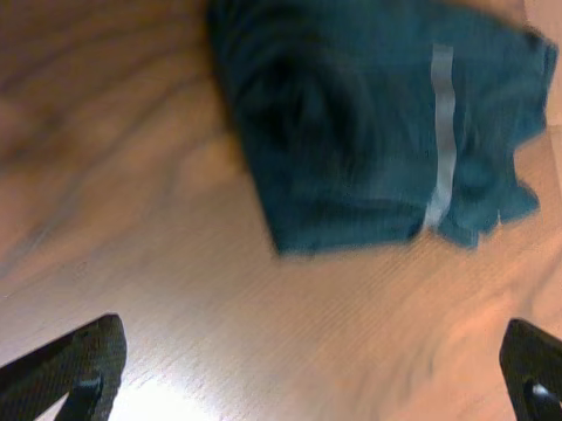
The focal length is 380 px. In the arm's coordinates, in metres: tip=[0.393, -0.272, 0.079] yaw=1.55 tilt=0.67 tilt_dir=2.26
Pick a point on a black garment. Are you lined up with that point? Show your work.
Black garment: at (324, 59)
Spot straight below the gripper: (210, 283)
Gap right in the picture ≈ 0.053 m
Gap up in the picture ≈ 0.108 m
Picture right, in the arm's axes = (cos(yaw), sin(yaw)) = (cos(1.55), sin(1.55)) = (0.021, 1.000)
Picture up, in the arm's axes = (-sin(yaw), cos(yaw)) = (-1.000, 0.021)
Move = gap right × picture right + gap up × picture up = 0.053 × (0.021, 1.000) + 0.108 × (-1.000, 0.021) = (-0.107, 0.055) m
New position = tip + move = (0.393, -0.272) + (-0.107, 0.055) = (0.286, -0.217) m
Distance to move = √((-0.107)² + 0.055²) = 0.120 m
Lined up (within 0.02 m)? 0.120 ≥ 0.02, so no
